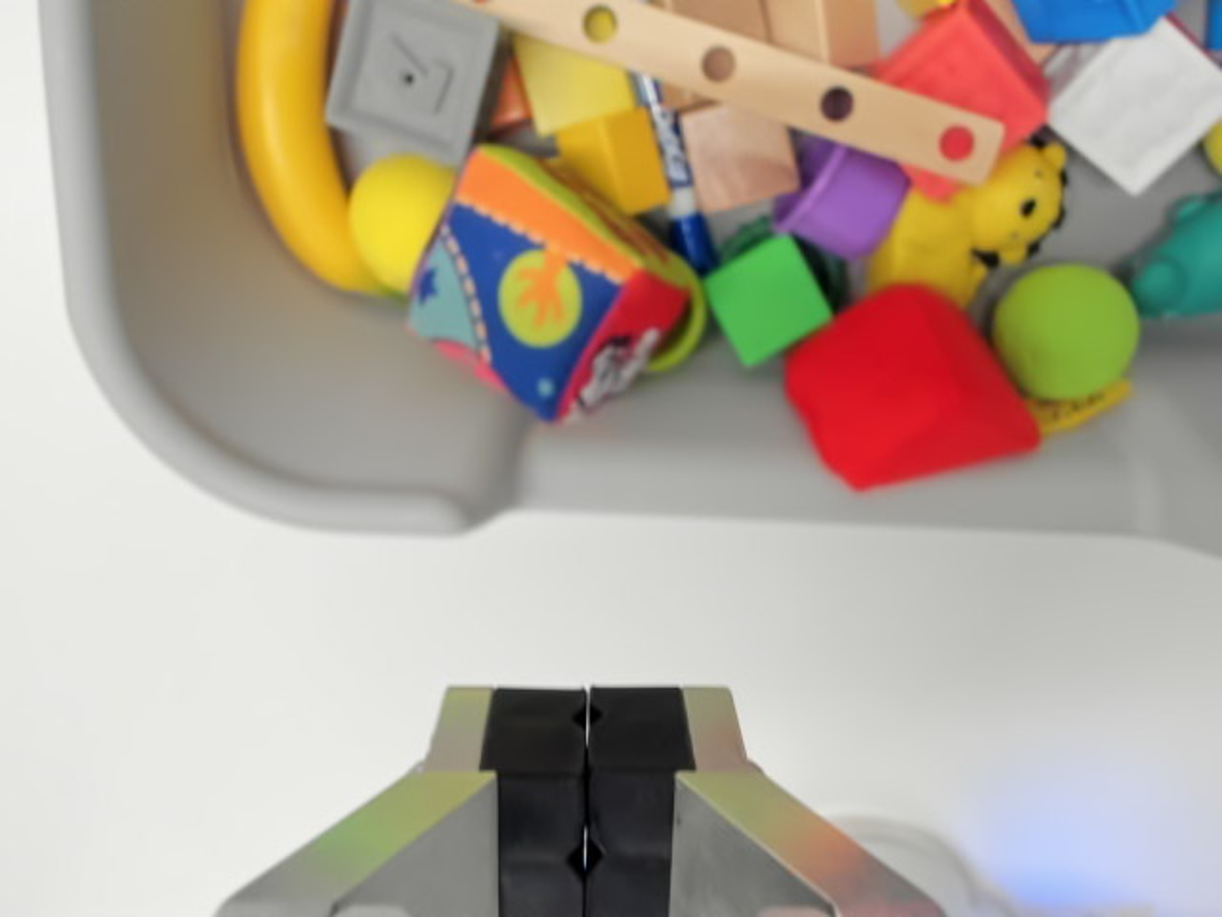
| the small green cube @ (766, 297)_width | 5 cm. |
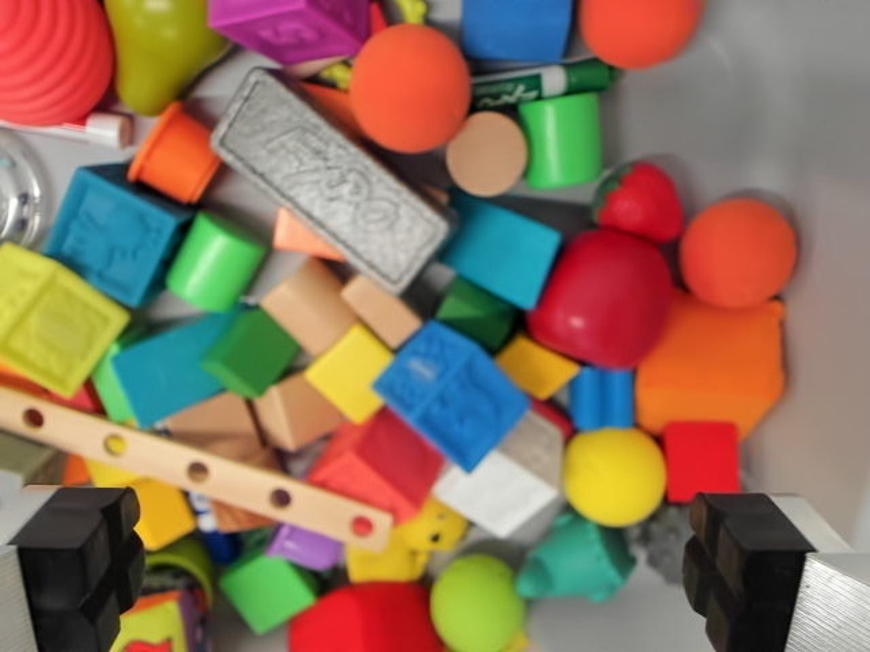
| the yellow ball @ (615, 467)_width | 6 cm. |
